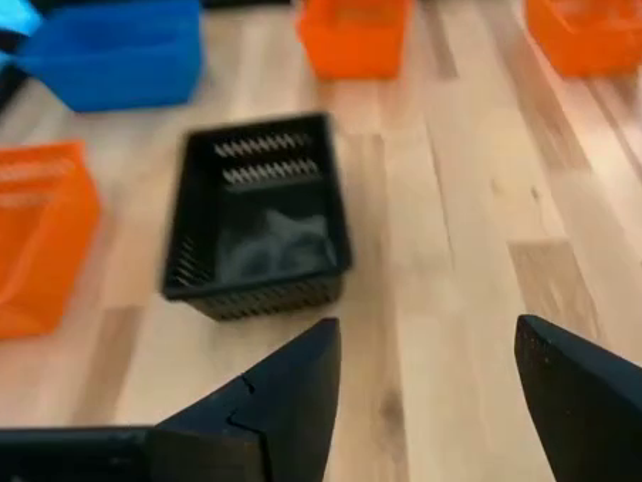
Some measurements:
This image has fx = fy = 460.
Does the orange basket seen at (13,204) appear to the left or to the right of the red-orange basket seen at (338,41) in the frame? left
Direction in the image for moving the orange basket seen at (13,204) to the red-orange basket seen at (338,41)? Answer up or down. up
